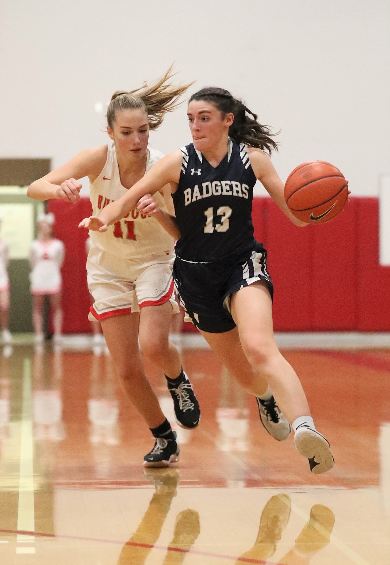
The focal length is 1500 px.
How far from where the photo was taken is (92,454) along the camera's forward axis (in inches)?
287

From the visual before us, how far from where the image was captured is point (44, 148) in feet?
66.7

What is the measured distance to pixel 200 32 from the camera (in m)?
20.6

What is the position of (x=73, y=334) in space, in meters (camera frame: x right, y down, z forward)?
(-1.66, 0.72, 20.45)

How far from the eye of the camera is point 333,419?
29.9ft

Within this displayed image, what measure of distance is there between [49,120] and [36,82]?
0.54m

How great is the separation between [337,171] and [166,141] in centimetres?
1461

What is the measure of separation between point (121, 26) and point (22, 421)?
12.1 meters

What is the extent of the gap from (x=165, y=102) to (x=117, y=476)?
1.81 meters

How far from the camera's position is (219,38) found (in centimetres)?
2062

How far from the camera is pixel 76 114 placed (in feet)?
67.2

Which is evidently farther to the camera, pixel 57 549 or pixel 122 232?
pixel 122 232

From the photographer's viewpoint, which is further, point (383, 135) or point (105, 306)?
point (383, 135)

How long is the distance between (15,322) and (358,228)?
5.48 m

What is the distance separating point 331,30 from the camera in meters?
20.8

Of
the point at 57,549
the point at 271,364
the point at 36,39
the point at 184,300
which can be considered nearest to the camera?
the point at 57,549

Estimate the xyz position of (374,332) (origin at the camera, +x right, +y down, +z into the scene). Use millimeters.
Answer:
(2487, 689, 20750)

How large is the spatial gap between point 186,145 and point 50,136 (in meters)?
14.2

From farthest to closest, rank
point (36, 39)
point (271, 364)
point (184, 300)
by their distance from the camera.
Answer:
point (36, 39) → point (184, 300) → point (271, 364)

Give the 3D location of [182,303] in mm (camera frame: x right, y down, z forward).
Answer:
(-55, 91, 6457)

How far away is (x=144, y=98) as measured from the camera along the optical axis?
6930mm

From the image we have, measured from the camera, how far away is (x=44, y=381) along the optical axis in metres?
12.7

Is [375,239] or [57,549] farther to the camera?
[375,239]
